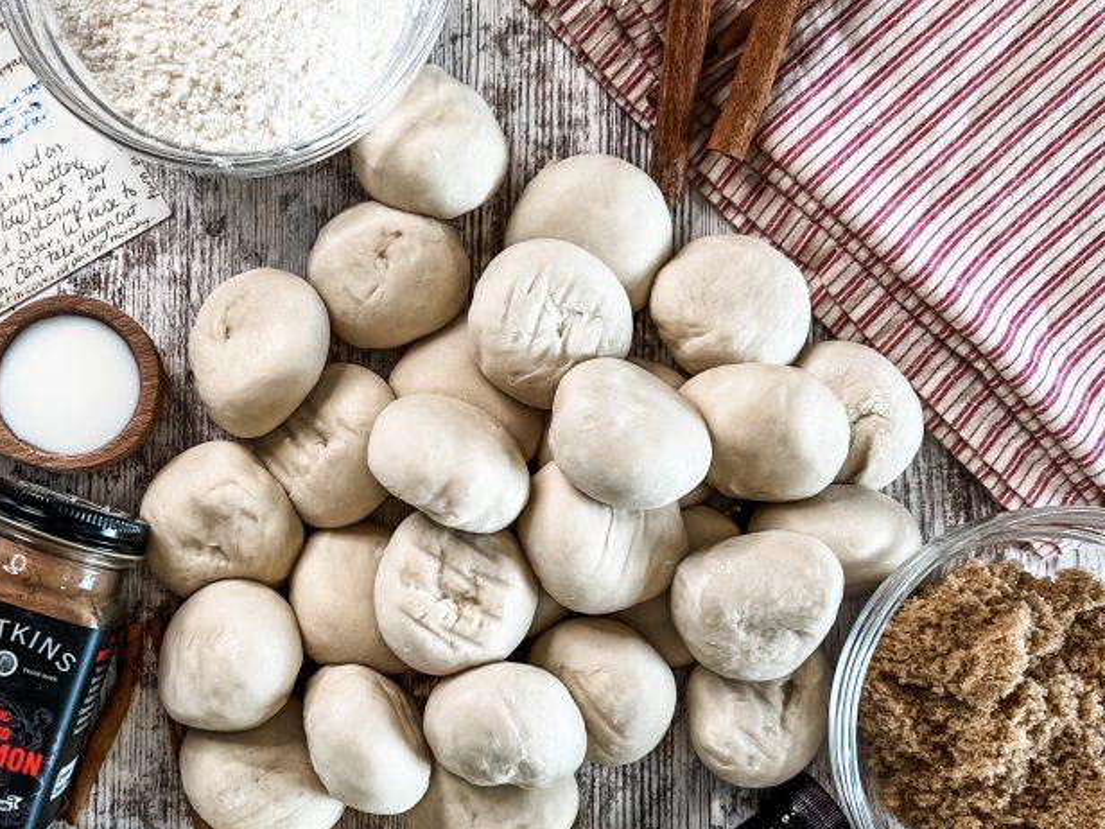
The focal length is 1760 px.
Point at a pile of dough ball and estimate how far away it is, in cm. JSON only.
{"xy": [512, 510], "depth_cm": 46.5}
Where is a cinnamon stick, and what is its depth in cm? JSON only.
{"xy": [680, 65], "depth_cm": 48.4}
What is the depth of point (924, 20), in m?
0.486
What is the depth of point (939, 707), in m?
0.467
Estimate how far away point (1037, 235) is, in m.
0.489
